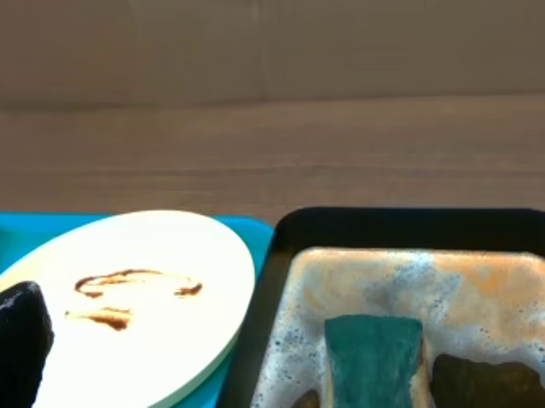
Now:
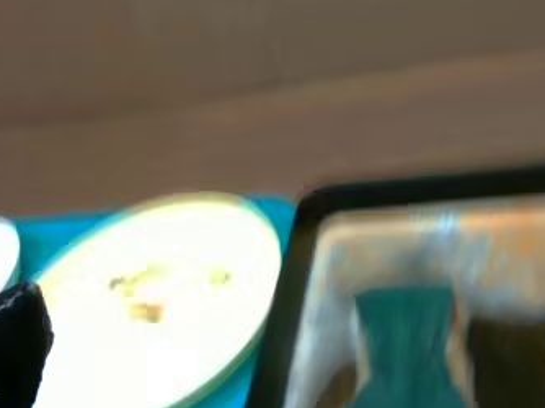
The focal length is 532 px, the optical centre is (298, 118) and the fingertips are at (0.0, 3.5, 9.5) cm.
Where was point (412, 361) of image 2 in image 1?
[377, 391]
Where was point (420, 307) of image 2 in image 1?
[388, 337]
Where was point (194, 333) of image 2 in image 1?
[162, 344]
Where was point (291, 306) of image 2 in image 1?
[261, 326]
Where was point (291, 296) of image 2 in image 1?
[262, 316]
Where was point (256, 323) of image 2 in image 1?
[226, 341]
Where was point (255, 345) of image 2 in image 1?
[222, 362]
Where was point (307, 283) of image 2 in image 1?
[279, 304]
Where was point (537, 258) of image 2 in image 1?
[504, 300]
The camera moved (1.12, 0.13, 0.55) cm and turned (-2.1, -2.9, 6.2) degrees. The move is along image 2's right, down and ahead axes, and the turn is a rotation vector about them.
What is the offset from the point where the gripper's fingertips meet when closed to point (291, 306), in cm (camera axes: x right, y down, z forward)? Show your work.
In image 1: (261, 326)
Lens distortion: small
Without the rotation = (261, 326) rotated by (2.1, 2.9, -6.2) degrees = (310, 305)
Parallax in x = 310 - 291 = 19 px
Pixels from centre = 310 - 298 = 12 px
Depth = (focal length * move right - pixels from centre * move ahead) / parallax = (532 * 1.12 - 12 * 0.55) / 19 = (595.84 - 6.6) / 19 = 589.24 / 19 = 31.0 cm
Right of the camera = (x - centre x) * depth / focal length = (291 - 298) * 31.0 / 532 = -0.4 cm
Down from the camera = (y - centre y) * depth / focal length = (306 - 118) * 31.0 / 532 = 11.0 cm
From the fingertips = (right, down, depth) - fingertips = (-0.4, 11.0, 31.0) - (0.0, 3.5, 9.5) = (-0.4, 7.5, 21.5) cm
Would closing now pinch that exact spot? no
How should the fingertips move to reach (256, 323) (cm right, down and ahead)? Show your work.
In image 1: (226, 341)
Lens distortion: small
Without the rotation = (226, 341) rotated by (2.1, 2.9, -6.2) degrees = (277, 322)
Parallax in x = 277 - 256 = 21 px
Pixels from centre = 277 - 298 = -21 px
Depth = (focal length * move right - pixels from centre * move ahead) / parallax = (532 * 1.12 - (-21) * 0.55) / 21 = (595.84 - (-11.55)) / 21 = 607.39 / 21 = 28.9 cm
Right of the camera = (x - centre x) * depth / focal length = (256 - 298) * 28.9 / 532 = -2.3 cm
Down from the camera = (y - centre y) * depth / focal length = (323 - 118) * 28.9 / 532 = 11.1 cm
From the fingertips = (right, down, depth) - fingertips = (-2.3, 11.1, 28.9) - (0.0, 3.5, 9.5) = (-2.3, 7.6, 19.4) cm
Would closing now pinch that exact spot? no
